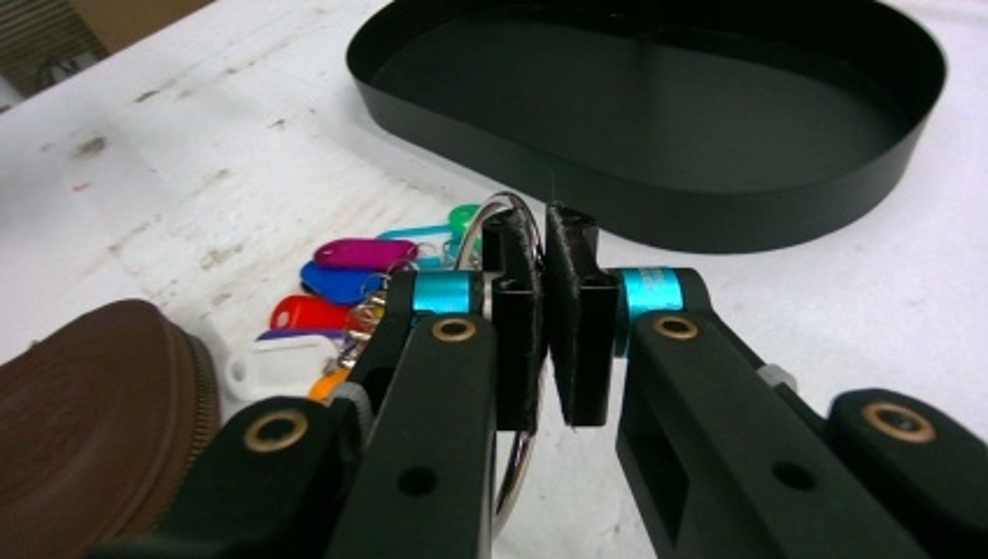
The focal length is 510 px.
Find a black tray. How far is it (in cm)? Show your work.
Position in the image: (714, 119)
Endpoints: (383, 125), (921, 125)
Span in the image = 921 - 383 = 538 px
Real span ~ 24.1 cm
Depth = focal length * real span / span in the image = 510 * 24.1 / 538 = 22.8 cm
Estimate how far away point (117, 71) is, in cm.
45.5
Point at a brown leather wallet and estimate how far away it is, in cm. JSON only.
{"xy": [108, 390], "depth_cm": 16.9}
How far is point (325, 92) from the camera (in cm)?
33.6
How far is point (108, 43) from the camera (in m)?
1.482
